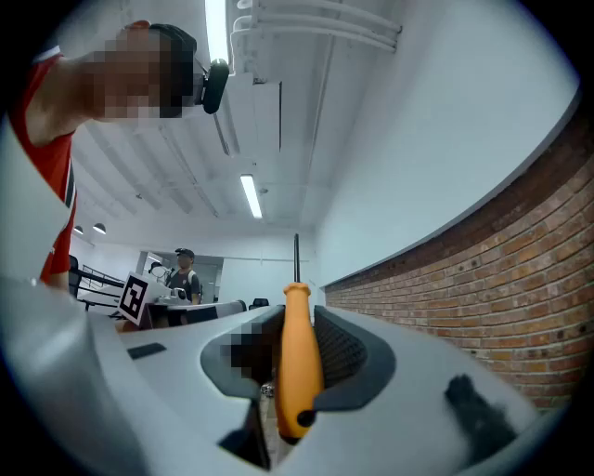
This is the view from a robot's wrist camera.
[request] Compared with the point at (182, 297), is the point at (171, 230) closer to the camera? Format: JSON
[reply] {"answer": false}
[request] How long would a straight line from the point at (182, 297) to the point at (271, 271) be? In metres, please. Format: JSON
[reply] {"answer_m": 3.39}
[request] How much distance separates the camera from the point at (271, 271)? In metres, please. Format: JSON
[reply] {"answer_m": 3.46}
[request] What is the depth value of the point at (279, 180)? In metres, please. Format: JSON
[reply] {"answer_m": 2.69}
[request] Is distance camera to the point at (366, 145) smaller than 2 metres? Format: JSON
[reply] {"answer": true}
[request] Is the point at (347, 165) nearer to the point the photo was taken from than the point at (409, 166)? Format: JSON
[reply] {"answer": false}
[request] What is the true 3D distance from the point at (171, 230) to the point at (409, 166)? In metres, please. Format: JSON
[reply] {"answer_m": 5.60}
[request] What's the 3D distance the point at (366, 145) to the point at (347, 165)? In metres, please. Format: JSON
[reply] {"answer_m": 0.50}
